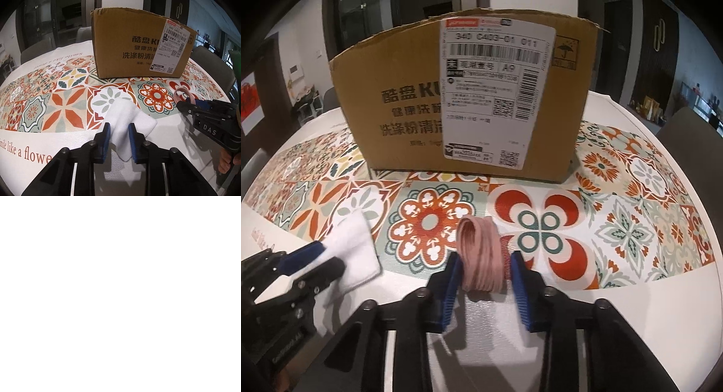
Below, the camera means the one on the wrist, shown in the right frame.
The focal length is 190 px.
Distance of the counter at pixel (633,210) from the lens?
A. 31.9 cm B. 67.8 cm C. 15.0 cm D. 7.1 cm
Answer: C
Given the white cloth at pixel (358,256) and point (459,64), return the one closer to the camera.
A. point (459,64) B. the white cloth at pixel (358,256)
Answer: A
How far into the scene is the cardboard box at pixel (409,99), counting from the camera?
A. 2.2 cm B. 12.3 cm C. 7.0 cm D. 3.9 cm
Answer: B
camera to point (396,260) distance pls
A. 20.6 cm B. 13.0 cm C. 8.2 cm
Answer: B
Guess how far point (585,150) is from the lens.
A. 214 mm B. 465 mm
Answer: A
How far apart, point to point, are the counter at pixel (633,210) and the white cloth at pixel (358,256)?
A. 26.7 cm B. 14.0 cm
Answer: A
